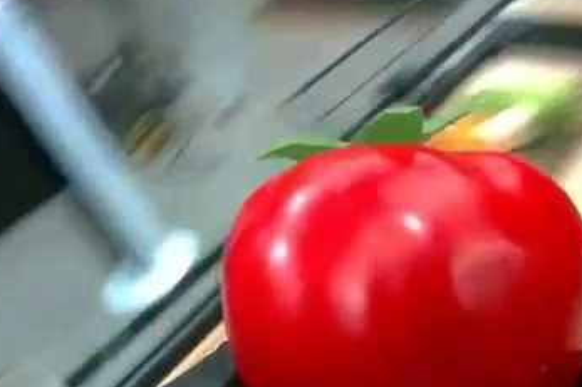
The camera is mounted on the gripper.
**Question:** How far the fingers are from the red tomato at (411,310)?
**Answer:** 41 millimeters

